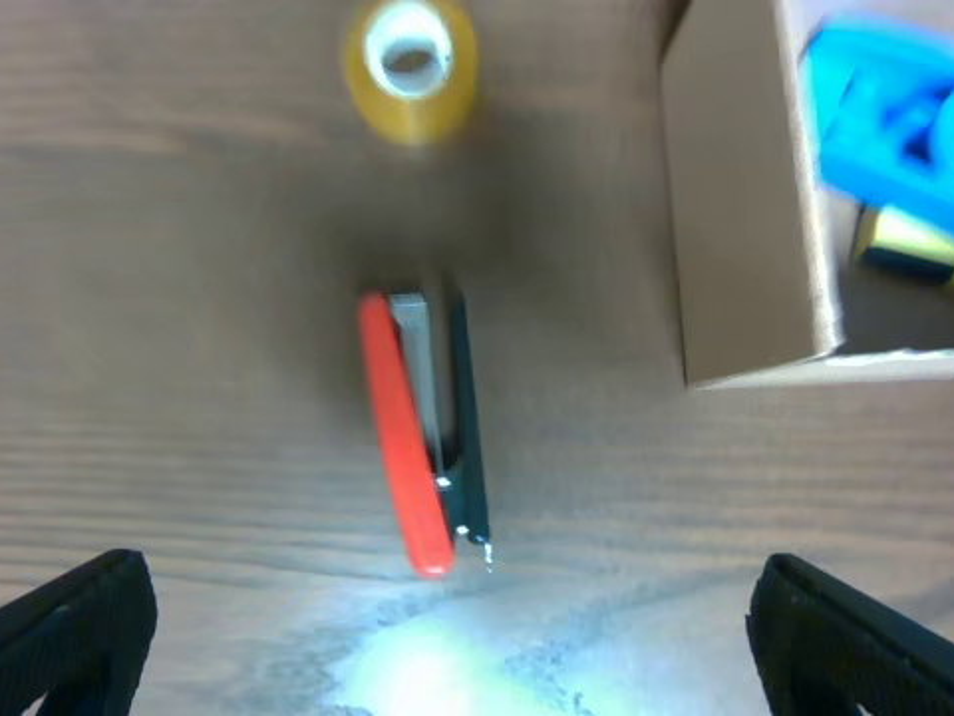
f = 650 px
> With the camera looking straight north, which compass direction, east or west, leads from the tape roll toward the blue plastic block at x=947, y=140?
east
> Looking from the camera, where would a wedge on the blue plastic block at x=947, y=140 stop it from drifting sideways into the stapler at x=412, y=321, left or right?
left
